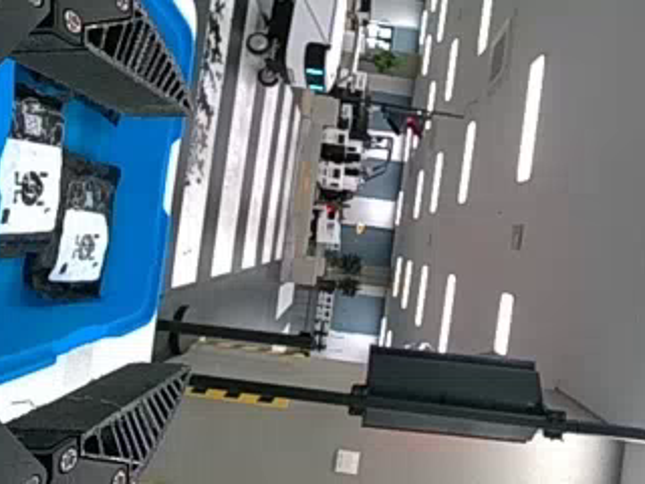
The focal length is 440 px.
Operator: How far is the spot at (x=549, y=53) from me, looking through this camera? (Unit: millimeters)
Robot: about 4293 mm
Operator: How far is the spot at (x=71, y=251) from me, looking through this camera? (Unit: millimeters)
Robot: about 400 mm
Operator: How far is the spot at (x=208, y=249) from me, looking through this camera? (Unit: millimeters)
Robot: about 3337 mm
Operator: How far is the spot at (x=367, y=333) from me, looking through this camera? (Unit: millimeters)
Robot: about 11913 mm
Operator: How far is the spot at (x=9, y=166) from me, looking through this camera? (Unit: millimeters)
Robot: about 311 mm
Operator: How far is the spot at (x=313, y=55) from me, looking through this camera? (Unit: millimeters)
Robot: about 3567 mm
